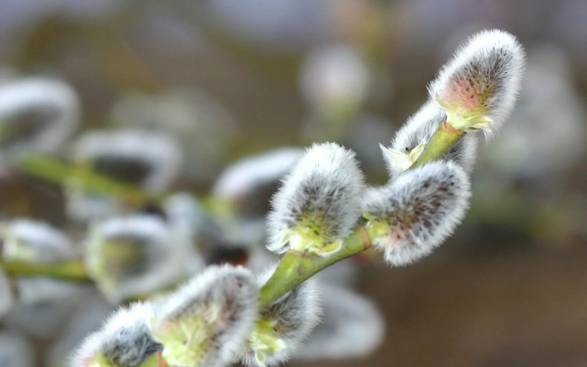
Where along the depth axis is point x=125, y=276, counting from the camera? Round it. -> 0.16 metres or so.
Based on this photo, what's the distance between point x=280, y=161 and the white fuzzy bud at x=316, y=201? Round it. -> 0.05 metres or so.
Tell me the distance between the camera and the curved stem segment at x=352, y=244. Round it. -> It's about 0.11 metres away.
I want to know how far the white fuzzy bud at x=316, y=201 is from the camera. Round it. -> Approximately 0.11 metres.
